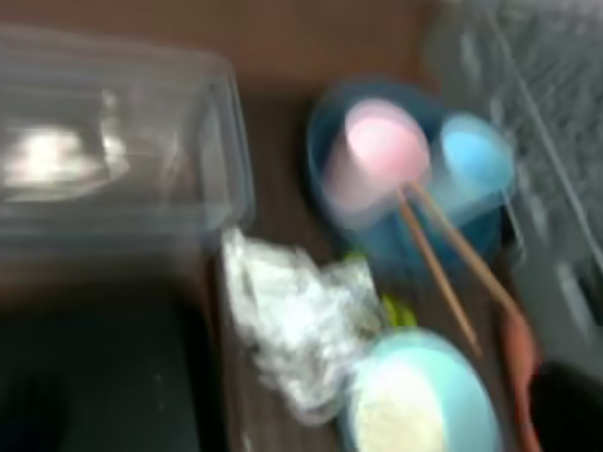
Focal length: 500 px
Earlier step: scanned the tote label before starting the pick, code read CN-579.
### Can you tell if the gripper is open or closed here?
No, the gripper's jaws aren't clear enough in this view to tell.

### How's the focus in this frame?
The whole image is quite blurry, with soft edges everywhere.

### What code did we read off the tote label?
CN-579

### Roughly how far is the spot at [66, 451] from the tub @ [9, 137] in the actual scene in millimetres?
Just about 232 mm.

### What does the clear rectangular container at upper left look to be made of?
Transparent plastic

